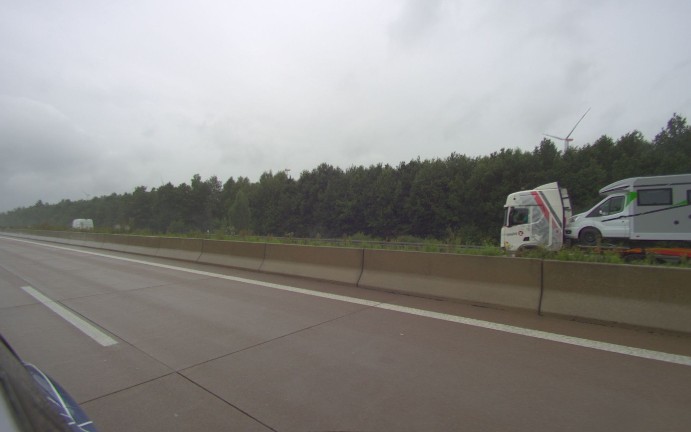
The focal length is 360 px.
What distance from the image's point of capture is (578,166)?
48.6 meters

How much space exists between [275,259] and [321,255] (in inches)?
65.9

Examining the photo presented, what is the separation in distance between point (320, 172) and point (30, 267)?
223ft

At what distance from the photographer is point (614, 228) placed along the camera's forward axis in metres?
14.1

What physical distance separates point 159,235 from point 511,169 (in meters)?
48.5

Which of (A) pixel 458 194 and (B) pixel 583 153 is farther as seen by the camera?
(A) pixel 458 194

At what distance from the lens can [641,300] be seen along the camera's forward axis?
15.5 feet

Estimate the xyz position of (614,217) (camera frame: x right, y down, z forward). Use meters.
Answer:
(10.73, 0.09, 14.06)

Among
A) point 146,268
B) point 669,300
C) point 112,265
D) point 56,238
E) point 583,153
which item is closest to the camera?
point 669,300

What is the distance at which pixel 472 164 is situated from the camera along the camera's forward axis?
200 feet

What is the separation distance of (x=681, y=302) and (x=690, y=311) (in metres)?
0.13

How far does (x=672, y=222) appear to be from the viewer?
519 inches

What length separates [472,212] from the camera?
53.0 m

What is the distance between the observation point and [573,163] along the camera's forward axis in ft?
163

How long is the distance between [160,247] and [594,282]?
573 inches

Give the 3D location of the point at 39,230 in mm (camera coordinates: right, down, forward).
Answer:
(-26788, 1383, 31995)

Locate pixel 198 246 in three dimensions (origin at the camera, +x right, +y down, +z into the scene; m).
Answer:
(-4.95, 1.08, 12.53)

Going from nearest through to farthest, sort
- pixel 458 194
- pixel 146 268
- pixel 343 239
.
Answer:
pixel 343 239 → pixel 146 268 → pixel 458 194

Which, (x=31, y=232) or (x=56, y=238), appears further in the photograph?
(x=31, y=232)

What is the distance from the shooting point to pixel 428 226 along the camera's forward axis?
58.6 meters

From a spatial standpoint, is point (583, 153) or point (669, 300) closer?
point (669, 300)

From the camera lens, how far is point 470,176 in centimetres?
5999

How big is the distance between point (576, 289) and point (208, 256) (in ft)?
34.0
